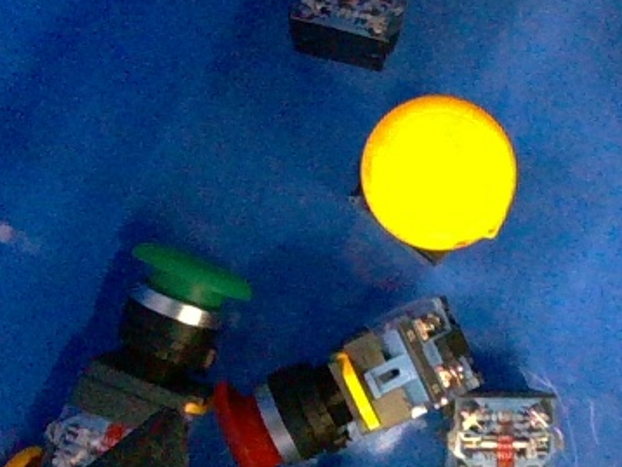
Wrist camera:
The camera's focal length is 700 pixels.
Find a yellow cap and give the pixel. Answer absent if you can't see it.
(440, 172)

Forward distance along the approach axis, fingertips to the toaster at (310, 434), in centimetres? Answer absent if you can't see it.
absent

